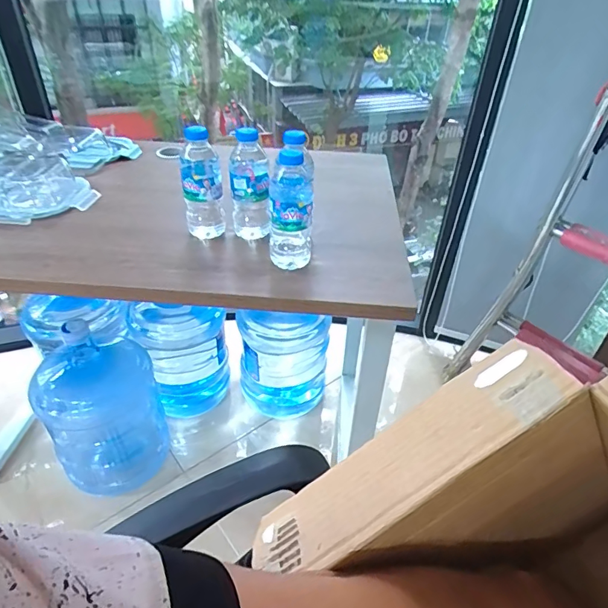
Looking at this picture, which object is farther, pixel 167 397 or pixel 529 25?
pixel 167 397

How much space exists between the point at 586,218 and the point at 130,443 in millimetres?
1290

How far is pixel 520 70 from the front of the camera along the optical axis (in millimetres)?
1029

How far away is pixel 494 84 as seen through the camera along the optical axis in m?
1.072

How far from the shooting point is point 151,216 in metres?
0.771

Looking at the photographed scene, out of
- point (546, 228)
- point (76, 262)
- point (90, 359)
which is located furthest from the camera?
point (546, 228)

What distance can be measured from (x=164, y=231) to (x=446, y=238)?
93.7cm

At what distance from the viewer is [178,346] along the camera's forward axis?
124.3cm

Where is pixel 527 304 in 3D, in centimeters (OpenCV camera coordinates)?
(62.2, 0.1, 124.2)

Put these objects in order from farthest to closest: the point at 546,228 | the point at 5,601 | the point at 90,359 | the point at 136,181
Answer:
the point at 546,228
the point at 90,359
the point at 136,181
the point at 5,601

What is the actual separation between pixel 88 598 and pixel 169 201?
72.9 cm

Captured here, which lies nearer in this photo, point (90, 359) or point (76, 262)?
point (76, 262)

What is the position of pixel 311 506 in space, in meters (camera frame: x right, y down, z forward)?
(0.006, 0.148, 0.327)

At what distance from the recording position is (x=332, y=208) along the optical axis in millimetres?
831

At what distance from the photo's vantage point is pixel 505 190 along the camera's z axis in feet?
4.140

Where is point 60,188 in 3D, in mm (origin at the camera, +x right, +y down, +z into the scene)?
(-428, -203, 785)

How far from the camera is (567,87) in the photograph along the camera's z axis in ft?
3.517

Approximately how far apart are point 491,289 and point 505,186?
0.368m

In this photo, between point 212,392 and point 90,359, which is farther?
point 212,392

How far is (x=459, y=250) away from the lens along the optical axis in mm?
1394

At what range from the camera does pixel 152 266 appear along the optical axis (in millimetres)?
648

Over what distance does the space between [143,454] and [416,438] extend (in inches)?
38.53

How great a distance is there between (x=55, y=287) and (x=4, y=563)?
511mm
